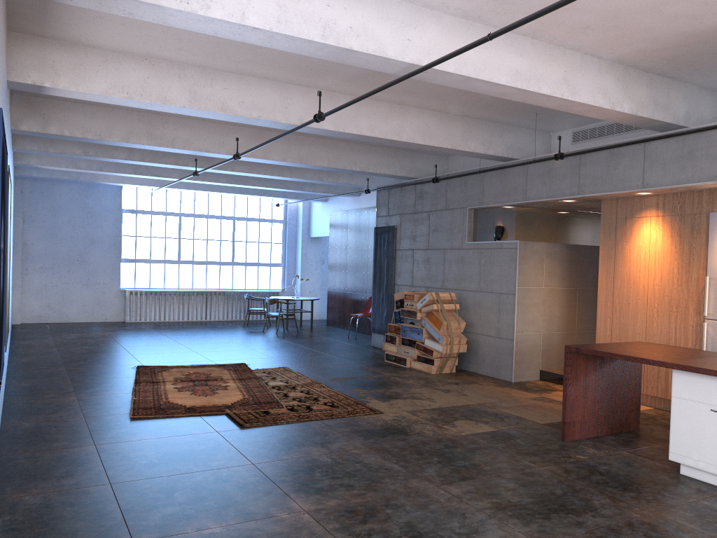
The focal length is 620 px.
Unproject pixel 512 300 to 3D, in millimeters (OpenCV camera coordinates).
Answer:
(1944, 278, 9414)

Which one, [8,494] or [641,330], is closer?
[8,494]

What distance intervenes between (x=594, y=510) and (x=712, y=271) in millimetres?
3982

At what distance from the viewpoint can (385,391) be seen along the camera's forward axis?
8.42 metres

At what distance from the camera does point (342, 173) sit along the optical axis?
44.2 feet

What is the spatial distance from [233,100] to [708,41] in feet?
17.1

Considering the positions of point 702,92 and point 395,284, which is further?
point 395,284

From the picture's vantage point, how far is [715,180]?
264 inches

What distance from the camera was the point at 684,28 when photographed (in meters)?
5.71

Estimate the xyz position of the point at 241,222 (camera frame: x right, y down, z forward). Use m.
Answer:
(-4.21, -1.76, 18.15)

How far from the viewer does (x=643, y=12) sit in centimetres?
538

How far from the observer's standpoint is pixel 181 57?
696 centimetres

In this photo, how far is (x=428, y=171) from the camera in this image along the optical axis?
12405 millimetres

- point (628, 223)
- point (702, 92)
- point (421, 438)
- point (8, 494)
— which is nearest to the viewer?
point (8, 494)

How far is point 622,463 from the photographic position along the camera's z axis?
5.54 meters

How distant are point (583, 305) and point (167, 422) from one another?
6681 mm

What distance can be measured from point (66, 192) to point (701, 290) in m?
14.7

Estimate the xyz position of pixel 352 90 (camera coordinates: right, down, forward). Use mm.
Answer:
(-423, -2500, 8055)

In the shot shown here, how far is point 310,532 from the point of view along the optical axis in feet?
12.8

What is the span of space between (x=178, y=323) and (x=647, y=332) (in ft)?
40.5

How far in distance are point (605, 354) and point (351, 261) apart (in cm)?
1092

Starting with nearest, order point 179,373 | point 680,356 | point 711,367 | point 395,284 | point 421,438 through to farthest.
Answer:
point 711,367 < point 680,356 < point 421,438 < point 179,373 < point 395,284

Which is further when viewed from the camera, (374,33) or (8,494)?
(374,33)
